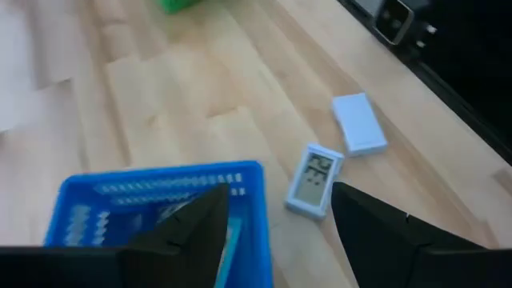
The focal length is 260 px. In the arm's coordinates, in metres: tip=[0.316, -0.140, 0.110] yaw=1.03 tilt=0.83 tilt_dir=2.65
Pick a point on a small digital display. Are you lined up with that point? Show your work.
Small digital display: at (313, 179)
Spot straight below the gripper: (278, 236)
Gap right in the picture ~ 0.032 m
Gap up in the picture ~ 0.046 m
Picture right, in the arm's axes = (cos(yaw), sin(yaw)) = (cos(1.03), sin(1.03)) = (0.515, 0.857)
Picture up, in the arm's axes = (-sin(yaw), cos(yaw)) = (-0.857, 0.515)
Move = gap right * picture right + gap up * picture up = 0.032 * (0.515, 0.857) + 0.046 * (-0.857, 0.515) = (-0.023, 0.051) m
Goal = tip + move = (0.316, -0.140) + (-0.023, 0.051) = (0.293, -0.089) m
Length of the move = sqrt((-0.023)**2 + 0.051**2) = 0.056 m
Lined up (within 0.02 m)? 0.056 >= 0.02, so no
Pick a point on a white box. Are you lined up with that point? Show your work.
White box: at (358, 123)
Spot straight below the gripper: (278, 236)
Gap right in the picture ~ 0.079 m
Gap up in the picture ~ 0.099 m
Picture right, in the arm's axes = (cos(yaw), sin(yaw)) = (cos(1.03), sin(1.03)) = (0.515, 0.857)
Picture up, in the arm's axes = (-sin(yaw), cos(yaw)) = (-0.857, 0.515)
Move = gap right * picture right + gap up * picture up = 0.079 * (0.515, 0.857) + 0.099 * (-0.857, 0.515) = (-0.044, 0.119) m
Goal = tip + move = (0.316, -0.140) + (-0.044, 0.119) = (0.272, -0.021) m
Length of the move = sqrt((-0.044)**2 + 0.119**2) = 0.127 m
Lined up (within 0.02 m)? 0.127 >= 0.02, so no
